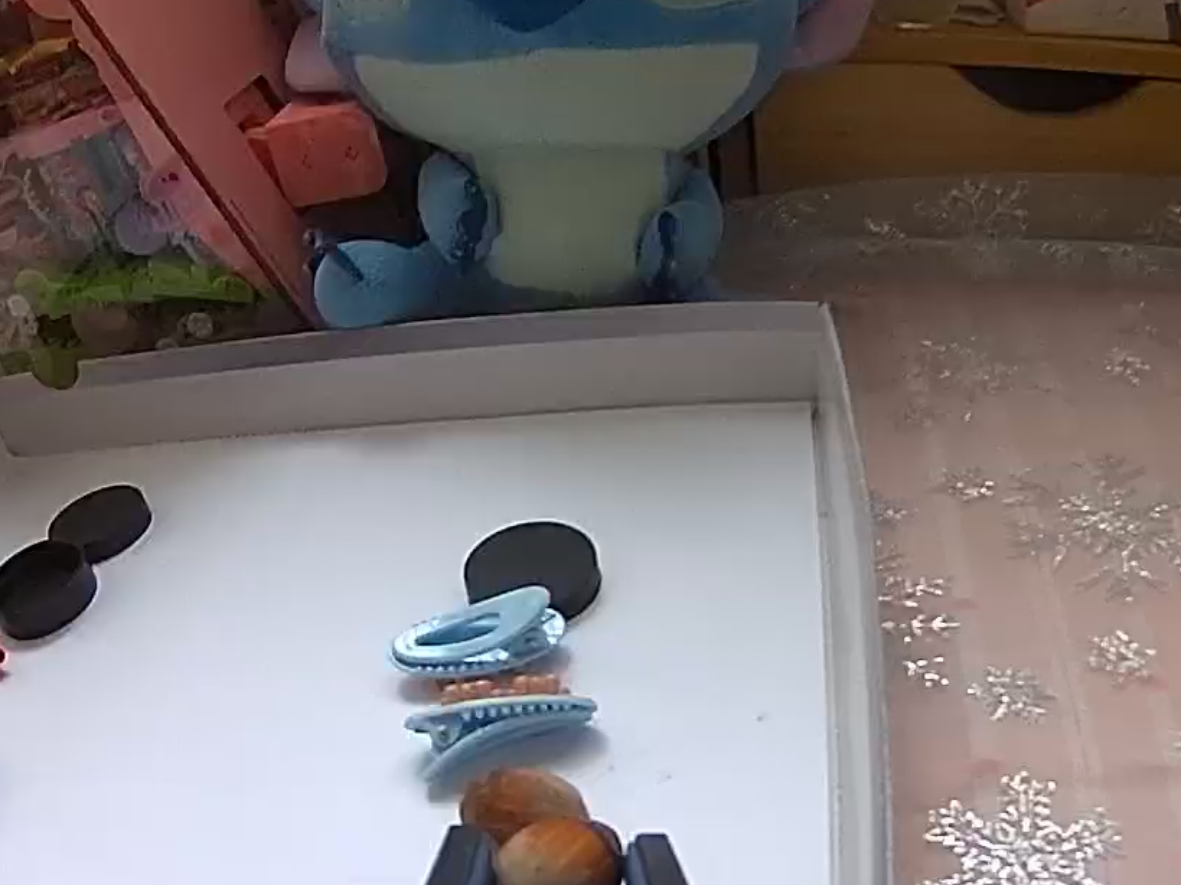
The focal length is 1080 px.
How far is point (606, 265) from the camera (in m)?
0.31
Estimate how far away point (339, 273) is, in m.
0.32
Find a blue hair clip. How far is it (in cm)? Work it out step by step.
Location: (508, 632)
Opposite edges: (398, 668), (560, 614)
Span in the image = sqrt((560 - 398)^2 + (668 - 614)^2) = 171 px
Actual span: about 3.9 cm
Distance = focal length * actual span / span in the image = 1080 * 3.9 / 171 = 24.6 cm
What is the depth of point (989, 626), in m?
0.24
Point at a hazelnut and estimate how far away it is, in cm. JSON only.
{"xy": [564, 865], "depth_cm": 13.9}
